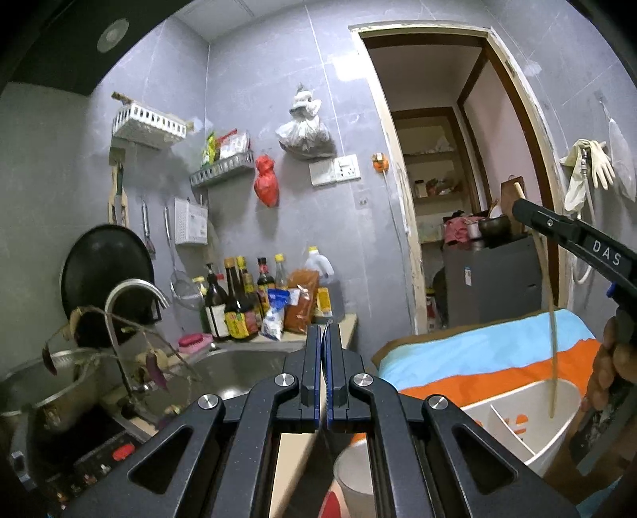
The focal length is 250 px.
Give me the range from the camera to the curved tap at (133, 282). Use cm.
=> Depth: 38.7 cm.
what depth is the steel sink at (239, 366) at
Use cm.
=> That's 66.9 cm.
distance camera the doorway at (446, 179)
Use cm.
=> Somewhere near 188.9 cm.
Along the viewing direction, how far away is the surface at (197, 339)? Use cm.
=> Close to 71.2 cm.
Pick the farther one: the surface at (344, 259) or the surface at (431, 310).
=> The surface at (431, 310) is the more distant one.
Depth reading at the surface at (202, 212)? Use cm.
=> Somewhere near 79.9 cm.
If you stretched a string from the doorway at (446, 179) straight to the steel sink at (239, 366), how long would it be? Use cm.
=> It comes to 214.0 cm.
